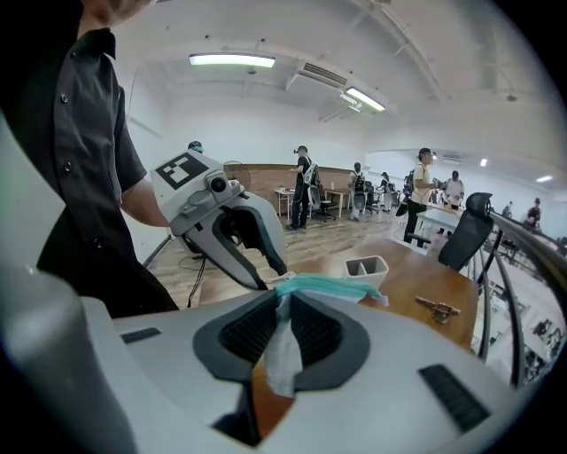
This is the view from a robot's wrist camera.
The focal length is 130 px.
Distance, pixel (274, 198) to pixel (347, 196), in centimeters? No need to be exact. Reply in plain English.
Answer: A string stretched from pixel (274, 198) to pixel (347, 196) would measure 245cm.
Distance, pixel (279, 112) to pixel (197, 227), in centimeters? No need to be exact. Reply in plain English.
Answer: A string stretched from pixel (279, 112) to pixel (197, 227) would measure 382cm.
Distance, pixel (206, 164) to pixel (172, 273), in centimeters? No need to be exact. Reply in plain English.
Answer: A string stretched from pixel (206, 164) to pixel (172, 273) would measure 206cm.
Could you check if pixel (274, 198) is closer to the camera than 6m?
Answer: yes
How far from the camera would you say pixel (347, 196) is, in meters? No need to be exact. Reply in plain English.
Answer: Pixel (347, 196) has a depth from the camera of 4.12m.
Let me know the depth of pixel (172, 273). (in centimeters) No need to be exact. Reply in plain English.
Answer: Pixel (172, 273) sits 144cm from the camera.
